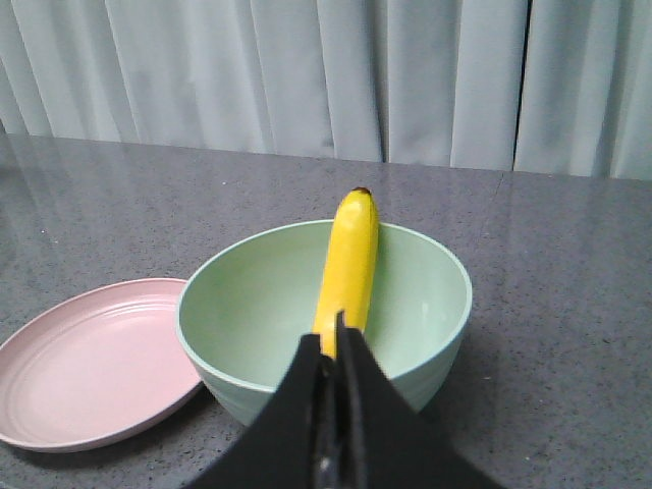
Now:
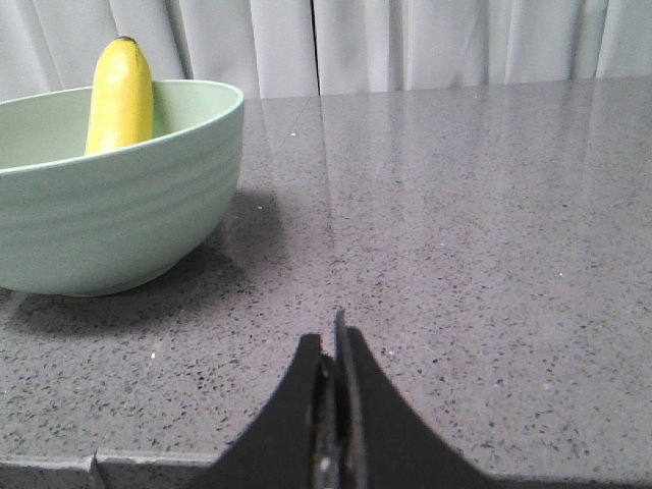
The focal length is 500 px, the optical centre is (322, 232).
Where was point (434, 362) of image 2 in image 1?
out of view
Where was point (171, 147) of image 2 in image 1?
[415, 375]
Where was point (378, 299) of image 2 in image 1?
out of view
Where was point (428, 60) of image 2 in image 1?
[645, 151]
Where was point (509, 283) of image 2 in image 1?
out of view
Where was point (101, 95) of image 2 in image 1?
[336, 248]
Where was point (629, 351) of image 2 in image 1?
out of view
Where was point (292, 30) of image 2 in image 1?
[496, 107]
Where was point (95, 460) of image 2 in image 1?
out of view
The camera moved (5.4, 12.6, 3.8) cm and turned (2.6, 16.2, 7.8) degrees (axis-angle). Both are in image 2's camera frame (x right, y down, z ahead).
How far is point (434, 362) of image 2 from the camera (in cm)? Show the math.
In image 1: out of view, so can't triangulate
Depth by eye ≈ 22.5 cm
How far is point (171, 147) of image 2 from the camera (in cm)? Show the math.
In image 1: (415, 375)
Lens distortion: small
Without the rotation = (415, 375) rotated by (-2.6, -16.2, -7.8) degrees = (293, 393)
Parallax in y = 393 - 147 = 246 px
Pixels from centre = 393 - 232 = 161 px
Depth = (focal length * move down - pixels from centre * move ahead) / parallax = (500 * 12.6 - 161 * 3.8) / 246 = (6300 - 611.8) / 246 = 5688.2 / 246 = 23.1 cm
